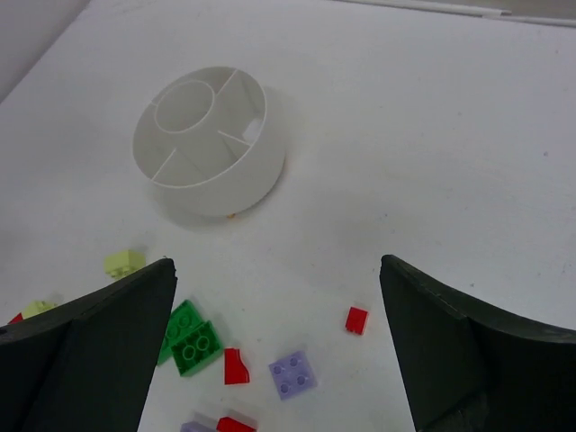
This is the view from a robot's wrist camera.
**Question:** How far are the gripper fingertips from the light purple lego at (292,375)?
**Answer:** 214 mm

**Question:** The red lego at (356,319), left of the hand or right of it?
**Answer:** right

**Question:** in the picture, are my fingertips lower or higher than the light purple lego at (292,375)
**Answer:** higher

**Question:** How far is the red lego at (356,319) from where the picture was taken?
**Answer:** 316 mm

